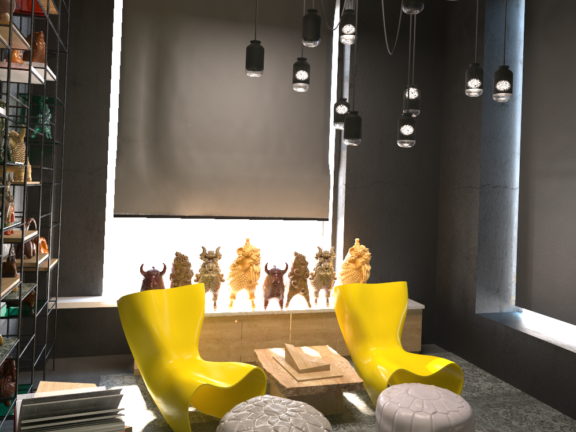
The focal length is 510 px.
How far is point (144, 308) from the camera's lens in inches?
141

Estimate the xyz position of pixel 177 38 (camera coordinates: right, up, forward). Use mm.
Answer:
(-1079, 1722, 4878)

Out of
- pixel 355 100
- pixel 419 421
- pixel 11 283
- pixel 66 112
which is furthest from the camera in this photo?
pixel 355 100

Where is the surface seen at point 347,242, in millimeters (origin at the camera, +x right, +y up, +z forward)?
(619, -266, 5320)

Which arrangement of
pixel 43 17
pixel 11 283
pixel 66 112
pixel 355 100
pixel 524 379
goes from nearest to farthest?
pixel 11 283
pixel 43 17
pixel 524 379
pixel 66 112
pixel 355 100

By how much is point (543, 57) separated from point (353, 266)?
8.68 feet

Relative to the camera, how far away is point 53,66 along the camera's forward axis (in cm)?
435

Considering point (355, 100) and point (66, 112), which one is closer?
point (66, 112)

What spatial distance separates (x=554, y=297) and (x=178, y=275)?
3311mm

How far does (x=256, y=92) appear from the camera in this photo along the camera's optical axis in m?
5.17

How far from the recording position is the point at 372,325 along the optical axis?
4188mm

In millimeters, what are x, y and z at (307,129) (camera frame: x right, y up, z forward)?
(211, 910, 5349)

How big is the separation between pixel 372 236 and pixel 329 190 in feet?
2.17

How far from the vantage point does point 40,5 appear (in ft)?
10.2

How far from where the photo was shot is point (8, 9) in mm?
2624

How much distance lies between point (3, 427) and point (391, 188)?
392 centimetres

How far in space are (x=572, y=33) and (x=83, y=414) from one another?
4.66 metres

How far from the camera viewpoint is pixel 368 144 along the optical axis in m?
5.32

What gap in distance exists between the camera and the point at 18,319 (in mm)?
3017

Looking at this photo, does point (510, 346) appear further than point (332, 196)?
No

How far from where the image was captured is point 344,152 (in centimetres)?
530

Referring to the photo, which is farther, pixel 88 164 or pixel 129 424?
pixel 88 164

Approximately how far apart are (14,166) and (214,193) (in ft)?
7.32
